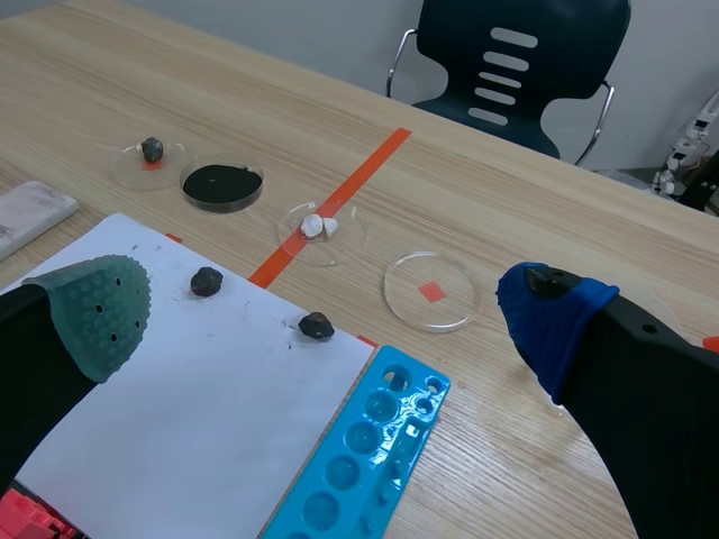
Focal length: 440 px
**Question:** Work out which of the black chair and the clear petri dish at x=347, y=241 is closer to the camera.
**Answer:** clear petri dish

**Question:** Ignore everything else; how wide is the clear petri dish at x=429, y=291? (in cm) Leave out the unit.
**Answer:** 9

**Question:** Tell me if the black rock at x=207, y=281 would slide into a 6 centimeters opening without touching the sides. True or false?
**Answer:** true

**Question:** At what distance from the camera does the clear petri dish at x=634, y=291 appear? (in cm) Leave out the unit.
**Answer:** 44

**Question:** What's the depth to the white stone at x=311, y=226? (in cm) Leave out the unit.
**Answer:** 44

